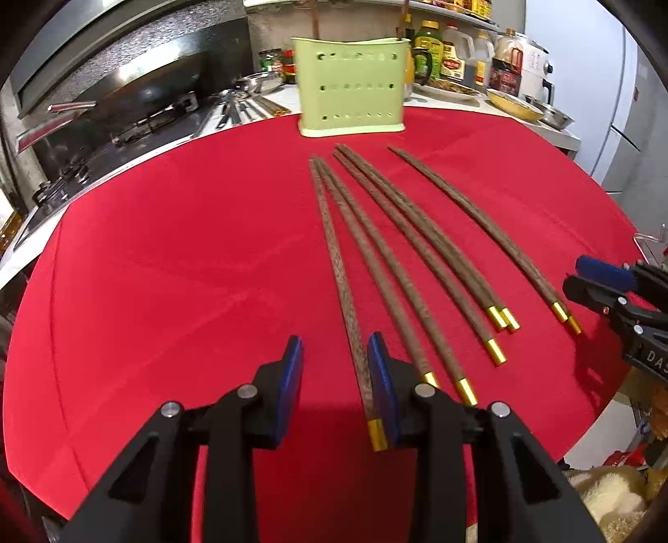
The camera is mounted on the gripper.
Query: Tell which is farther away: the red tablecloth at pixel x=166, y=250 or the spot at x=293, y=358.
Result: the red tablecloth at pixel x=166, y=250
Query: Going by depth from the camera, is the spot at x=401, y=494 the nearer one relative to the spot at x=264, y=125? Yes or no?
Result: yes
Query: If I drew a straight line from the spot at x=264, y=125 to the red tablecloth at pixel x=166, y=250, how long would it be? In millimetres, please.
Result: approximately 261 mm
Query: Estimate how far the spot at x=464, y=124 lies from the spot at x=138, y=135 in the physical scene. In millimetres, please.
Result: approximately 686 mm
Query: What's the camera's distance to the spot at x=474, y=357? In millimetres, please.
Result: approximately 122 mm
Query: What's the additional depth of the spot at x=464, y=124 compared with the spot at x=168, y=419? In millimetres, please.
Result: approximately 278 mm
